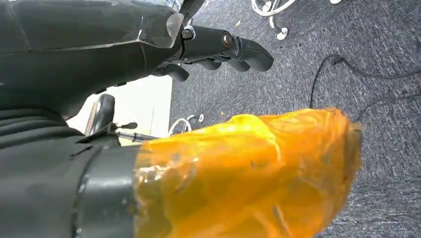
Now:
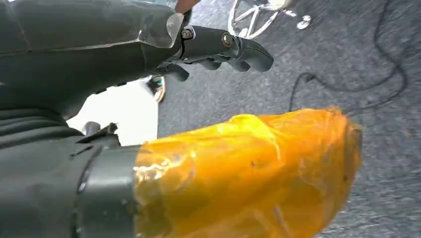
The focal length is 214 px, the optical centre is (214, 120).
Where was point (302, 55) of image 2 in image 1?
[331, 35]
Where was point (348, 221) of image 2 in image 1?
[362, 215]
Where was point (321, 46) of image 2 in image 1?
[355, 24]
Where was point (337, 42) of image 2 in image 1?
[375, 21]
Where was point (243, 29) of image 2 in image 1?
[267, 2]
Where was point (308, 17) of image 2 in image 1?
out of view
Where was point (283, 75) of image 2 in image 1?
[307, 56]
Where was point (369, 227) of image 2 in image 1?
[385, 223]
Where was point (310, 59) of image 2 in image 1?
[340, 39]
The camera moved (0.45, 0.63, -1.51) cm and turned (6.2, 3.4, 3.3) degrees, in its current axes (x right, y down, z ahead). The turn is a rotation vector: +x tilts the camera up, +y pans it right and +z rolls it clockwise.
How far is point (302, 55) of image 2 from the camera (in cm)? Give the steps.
In image 1: (331, 35)
Lens distortion: small
With the camera's turn undone = (331, 35) rotated by (-6.2, -3.4, -3.3) degrees = (307, 57)
Shift in x = 307 - 302 = 5 px, too small to triangulate
Depth ≈ 41.5 cm
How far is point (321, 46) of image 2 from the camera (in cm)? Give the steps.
In image 1: (355, 24)
Lens distortion: small
With the camera's turn undone = (355, 24) rotated by (-6.2, -3.4, -3.3) degrees = (328, 46)
Shift in x = 328 - 321 = 7 px, too small to triangulate
Depth ≈ 38.8 cm
